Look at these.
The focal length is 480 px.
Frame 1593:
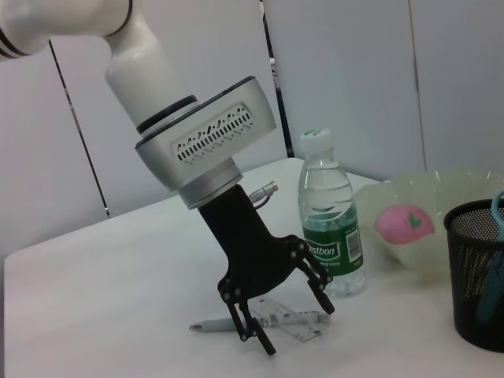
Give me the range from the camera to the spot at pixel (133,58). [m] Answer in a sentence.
From where the picture was taken, the spot at pixel (133,58) is about 0.383m away.
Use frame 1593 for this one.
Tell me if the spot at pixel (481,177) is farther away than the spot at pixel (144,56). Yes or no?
Yes.
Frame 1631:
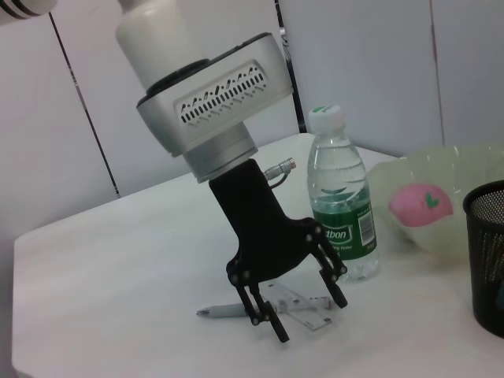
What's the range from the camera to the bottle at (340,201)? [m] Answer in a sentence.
From the lens, the bottle at (340,201) is about 0.456m away.
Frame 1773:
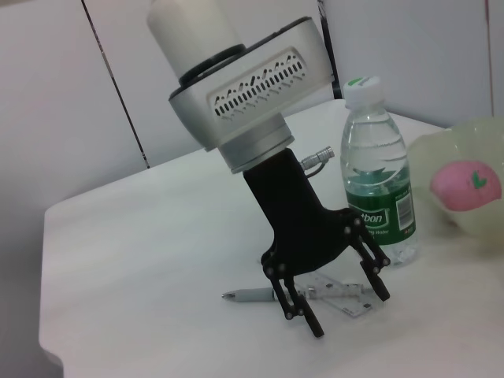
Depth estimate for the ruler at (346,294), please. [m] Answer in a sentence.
The picture puts the ruler at (346,294) at a depth of 0.437m.
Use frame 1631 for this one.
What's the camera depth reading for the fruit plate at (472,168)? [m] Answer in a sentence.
The distance between the lens and the fruit plate at (472,168) is 0.602m.
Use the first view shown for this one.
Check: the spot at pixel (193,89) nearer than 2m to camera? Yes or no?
Yes.
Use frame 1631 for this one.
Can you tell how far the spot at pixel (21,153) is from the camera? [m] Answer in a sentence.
Measured from the camera, the spot at pixel (21,153) is 0.833m away.
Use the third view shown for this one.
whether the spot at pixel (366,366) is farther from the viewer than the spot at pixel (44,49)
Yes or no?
No.
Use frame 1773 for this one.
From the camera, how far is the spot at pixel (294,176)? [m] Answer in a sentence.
The spot at pixel (294,176) lies at roughly 0.355m from the camera.
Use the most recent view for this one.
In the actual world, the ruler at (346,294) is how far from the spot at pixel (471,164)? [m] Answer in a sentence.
The real-world distance between the ruler at (346,294) and the spot at pixel (471,164) is approximately 0.182m.
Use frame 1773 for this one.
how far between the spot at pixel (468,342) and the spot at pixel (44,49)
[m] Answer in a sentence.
Taking depth into account, the spot at pixel (468,342) and the spot at pixel (44,49) are 0.744m apart.
